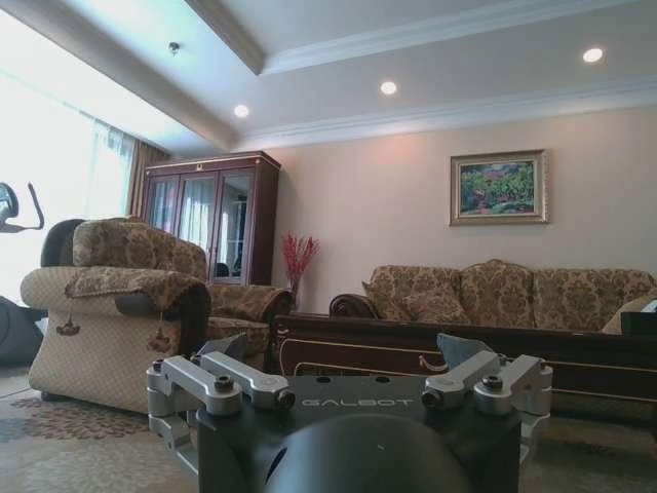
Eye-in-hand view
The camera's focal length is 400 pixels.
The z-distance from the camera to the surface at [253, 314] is 2.5 metres.
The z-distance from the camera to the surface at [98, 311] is 1.8 metres.
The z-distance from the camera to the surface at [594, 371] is 1.3 metres.
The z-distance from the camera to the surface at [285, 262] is 4.3 metres.
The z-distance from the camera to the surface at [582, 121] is 3.4 metres.
